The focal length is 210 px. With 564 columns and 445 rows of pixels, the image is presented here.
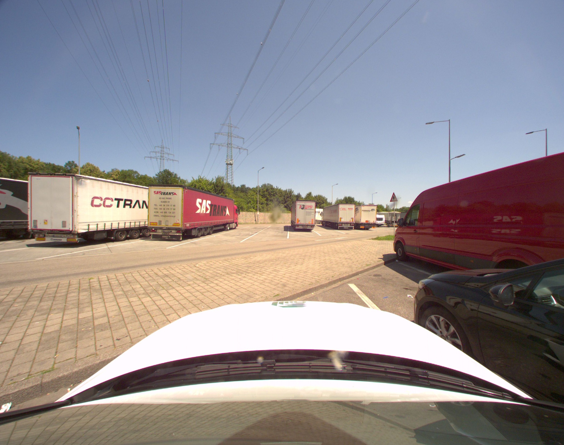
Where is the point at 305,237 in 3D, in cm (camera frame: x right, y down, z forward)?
(181, 152, 1988)

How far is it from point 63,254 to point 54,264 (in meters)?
3.36

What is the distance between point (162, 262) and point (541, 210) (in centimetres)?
959

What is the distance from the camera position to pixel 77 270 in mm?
6456

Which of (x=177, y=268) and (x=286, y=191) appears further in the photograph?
(x=286, y=191)

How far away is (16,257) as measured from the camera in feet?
30.1

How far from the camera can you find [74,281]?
4.84 meters

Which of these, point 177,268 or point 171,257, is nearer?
point 177,268

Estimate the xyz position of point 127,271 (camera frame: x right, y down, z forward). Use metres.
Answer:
(-4.73, 1.48, 6.30)

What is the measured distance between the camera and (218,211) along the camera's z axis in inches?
881

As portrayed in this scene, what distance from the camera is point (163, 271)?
5.83 m

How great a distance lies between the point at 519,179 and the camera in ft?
12.1

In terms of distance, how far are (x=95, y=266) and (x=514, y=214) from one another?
36.9 ft

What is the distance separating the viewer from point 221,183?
44905 millimetres

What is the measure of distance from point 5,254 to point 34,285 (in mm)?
9203

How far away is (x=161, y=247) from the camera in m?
12.7

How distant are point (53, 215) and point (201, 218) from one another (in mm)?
8618

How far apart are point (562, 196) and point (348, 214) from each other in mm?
29370

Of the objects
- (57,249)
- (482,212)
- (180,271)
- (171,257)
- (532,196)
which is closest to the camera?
(532,196)

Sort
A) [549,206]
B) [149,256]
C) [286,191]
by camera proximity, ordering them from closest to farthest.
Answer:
[549,206]
[149,256]
[286,191]

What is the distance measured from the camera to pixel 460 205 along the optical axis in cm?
498

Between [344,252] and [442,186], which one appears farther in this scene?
[344,252]

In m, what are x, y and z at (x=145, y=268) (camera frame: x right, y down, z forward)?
(-4.19, 1.40, 6.29)
